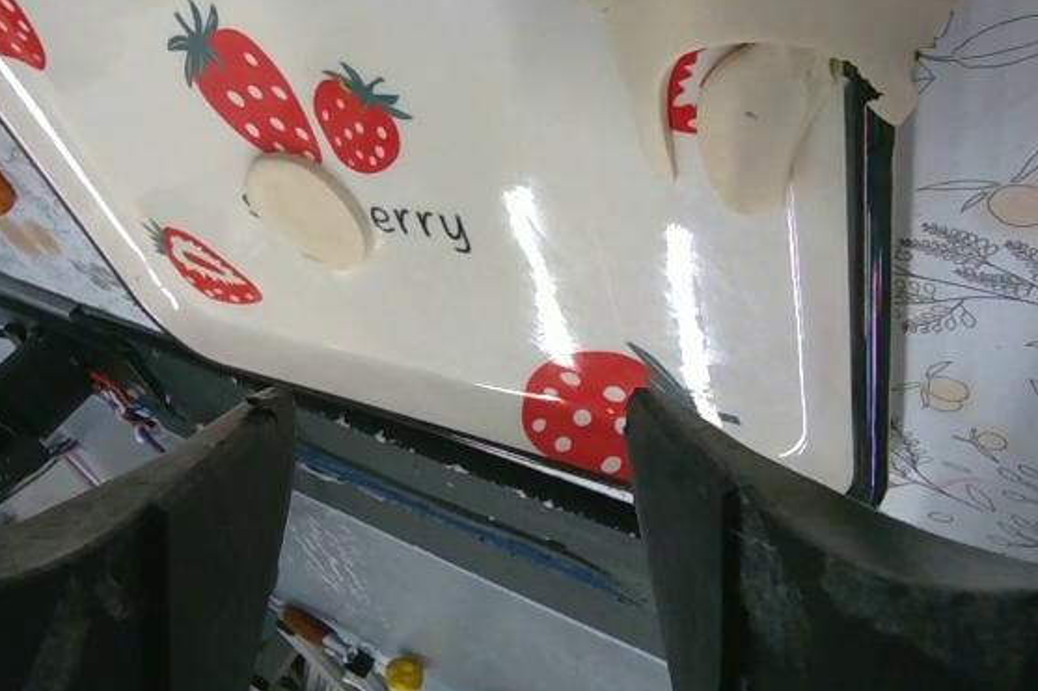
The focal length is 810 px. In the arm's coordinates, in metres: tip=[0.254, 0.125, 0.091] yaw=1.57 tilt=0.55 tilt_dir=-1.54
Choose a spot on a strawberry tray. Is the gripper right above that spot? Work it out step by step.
Strawberry tray: pixel (289, 75)
Spot straight below the gripper: (640, 146)
Error right in the image ≈ -0.114 m
Error up in the image ≈ -0.021 m, ignoring height (the point only appears above the landing spot because of the viewpoint)
Image right, in the arm's axes = (cos(yaw), sin(yaw)) = (cos(1.57), sin(1.57)) = (0.001, 1.000)
Image up, in the arm's axes = (-sin(yaw), cos(yaw)) = (-1.000, 0.001)
Move = error right × image right + error up × image up = -0.114 × (0.001, 1.000) + (-0.021) × (-1.000, 0.001) = (0.021, -0.114) m
Goal = tip + move = (0.254, 0.125) + (0.021, -0.114) = (0.275, 0.011) m
Length of the move = √(0.021² + (-0.114)²) = 0.116 m
Lined up (within 0.02 m)? 0.116 ≥ 0.02, so no
